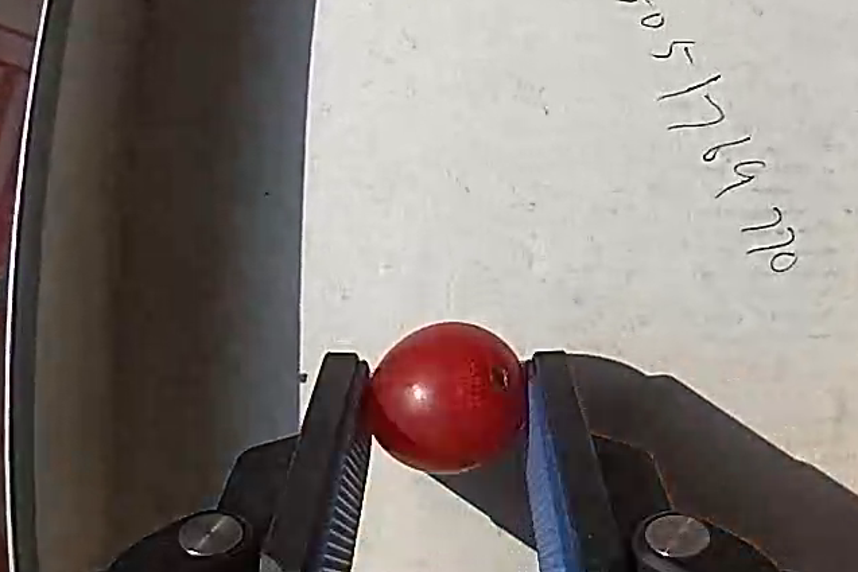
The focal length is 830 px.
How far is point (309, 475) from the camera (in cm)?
9.1
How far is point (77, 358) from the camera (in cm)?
12.4
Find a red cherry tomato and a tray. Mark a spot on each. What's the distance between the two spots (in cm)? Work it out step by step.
Red cherry tomato: at (446, 397), depth: about 10.8 cm
Tray: at (170, 108), depth: about 14.9 cm
Offset in the image plane: about 6.6 cm
Depth offset = 14.9 - 10.8 = 4.1 cm
Distance = sqrt(offset in the image plane^2 + depth offset^2) = sqrt(6.6^2 + 4.1^2) = 7.8 cm
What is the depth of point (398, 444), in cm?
11.0
